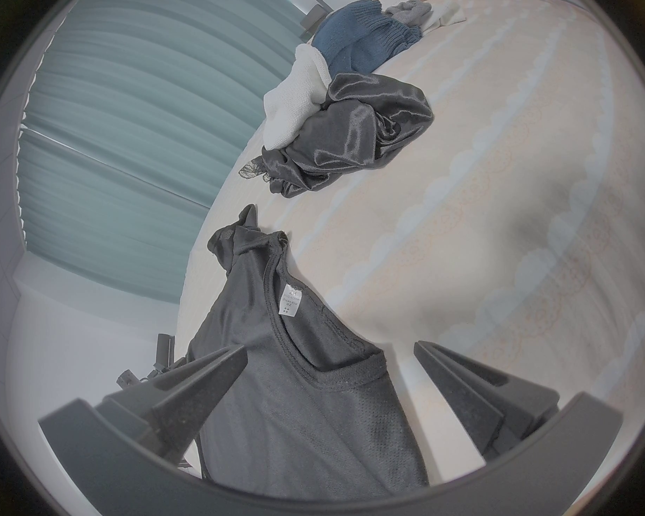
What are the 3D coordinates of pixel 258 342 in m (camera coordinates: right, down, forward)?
(-0.074, 0.096, 0.190)

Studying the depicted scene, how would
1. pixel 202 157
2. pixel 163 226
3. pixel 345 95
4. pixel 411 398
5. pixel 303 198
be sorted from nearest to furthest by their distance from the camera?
pixel 411 398 < pixel 345 95 < pixel 303 198 < pixel 202 157 < pixel 163 226

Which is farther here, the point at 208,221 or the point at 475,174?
the point at 208,221

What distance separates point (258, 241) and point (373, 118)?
0.580 ft

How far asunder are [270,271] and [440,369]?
0.184 metres

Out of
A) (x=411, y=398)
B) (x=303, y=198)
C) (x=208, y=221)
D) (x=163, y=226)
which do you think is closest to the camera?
(x=411, y=398)

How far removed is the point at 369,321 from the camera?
11.2 centimetres

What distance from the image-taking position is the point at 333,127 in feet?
0.487

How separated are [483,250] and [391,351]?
0.076 metres

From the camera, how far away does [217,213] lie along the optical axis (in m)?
0.752

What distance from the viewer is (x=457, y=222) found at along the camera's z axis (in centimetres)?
8.8

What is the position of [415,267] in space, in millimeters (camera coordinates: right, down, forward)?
(56, 6, 101)

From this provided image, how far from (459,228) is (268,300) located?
18.1cm

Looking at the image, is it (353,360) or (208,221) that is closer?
(353,360)

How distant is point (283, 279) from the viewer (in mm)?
188

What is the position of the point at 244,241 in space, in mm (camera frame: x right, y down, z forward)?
(-101, -21, 225)

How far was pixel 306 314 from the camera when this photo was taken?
0.507 ft

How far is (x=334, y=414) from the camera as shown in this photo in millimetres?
98

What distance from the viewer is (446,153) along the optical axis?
0.330 ft

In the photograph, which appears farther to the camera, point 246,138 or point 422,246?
point 246,138

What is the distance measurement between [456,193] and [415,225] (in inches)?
1.32

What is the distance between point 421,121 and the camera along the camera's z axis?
0.378ft

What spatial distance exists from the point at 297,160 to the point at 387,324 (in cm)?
19.4
